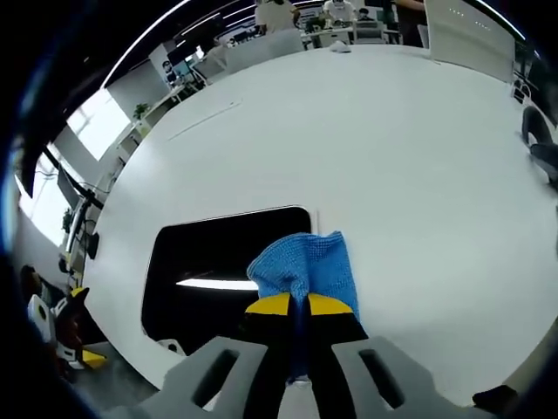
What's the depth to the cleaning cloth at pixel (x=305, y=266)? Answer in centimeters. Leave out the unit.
11.3
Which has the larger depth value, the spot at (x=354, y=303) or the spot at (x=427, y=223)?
spot at (x=427, y=223)
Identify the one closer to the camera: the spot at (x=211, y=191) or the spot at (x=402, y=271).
spot at (x=402, y=271)
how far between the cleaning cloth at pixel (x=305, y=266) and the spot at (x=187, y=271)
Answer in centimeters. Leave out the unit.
13.9
